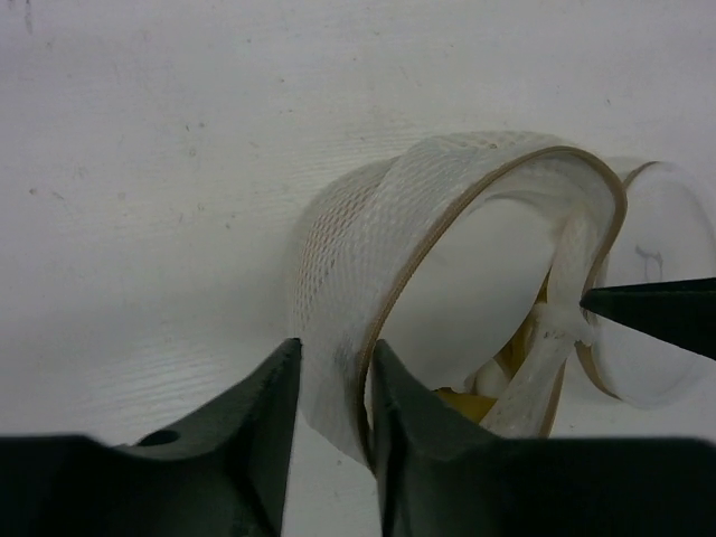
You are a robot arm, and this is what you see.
Please report the distance between the lens and pixel (656,139). Report lengths in metres. Reply in plain English. I'd estimate 0.305 m.
Give me the range from the camera to pixel (537,418). Report lengths in metres. Reply in plain English. Roughly 0.220 m.
How distant is pixel (537,418) from pixel (656,139), in metres? Reply in plain English. Somewhere around 0.223 m.
Looking at this photo, is pixel (107,286) or pixel (639,39) farther from where the picture was taken? Reply in plain English. pixel (639,39)
Depth reading at pixel (292,21), in metres? Reply in plain English. I'd say 0.251 m.
Is pixel (681,300) nearer to the point the photo was taken from than pixel (417,100)? Answer yes or no. yes
